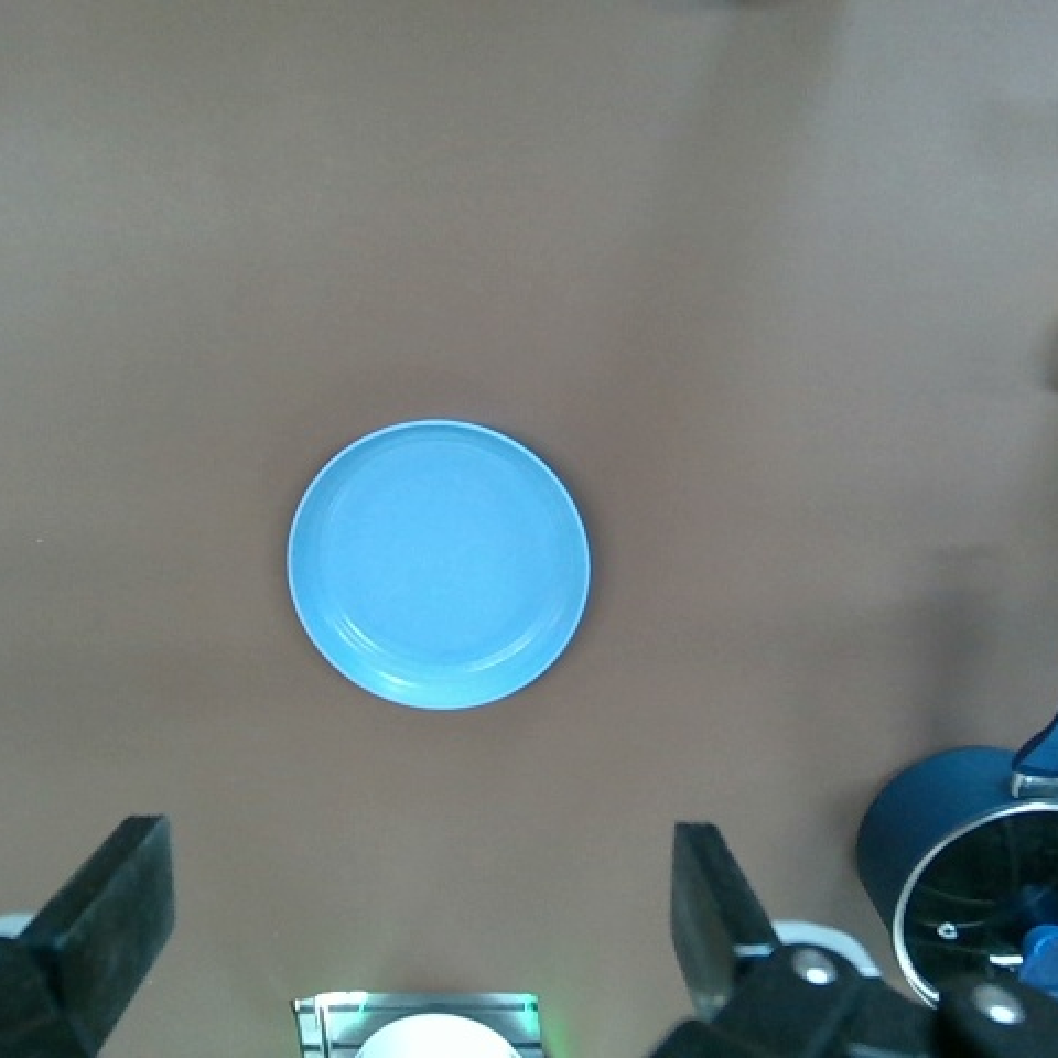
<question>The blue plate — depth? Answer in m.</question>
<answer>0.574 m from the camera.</answer>
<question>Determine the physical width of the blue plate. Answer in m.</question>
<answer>Close to 0.200 m.</answer>
